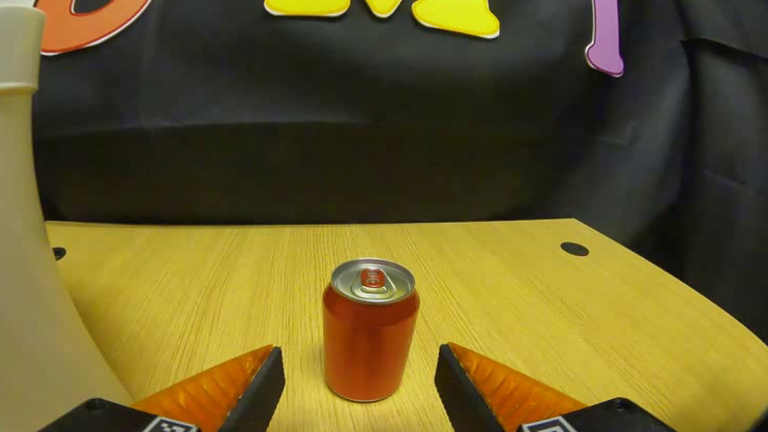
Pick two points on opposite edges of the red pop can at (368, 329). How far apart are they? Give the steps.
Real size: about 5.4 cm
Endpoints: (324, 329), (412, 329)
Apparent size = 412 - 324 = 88 px
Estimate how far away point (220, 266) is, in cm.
38.8
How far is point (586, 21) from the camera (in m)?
0.399
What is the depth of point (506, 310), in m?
0.328
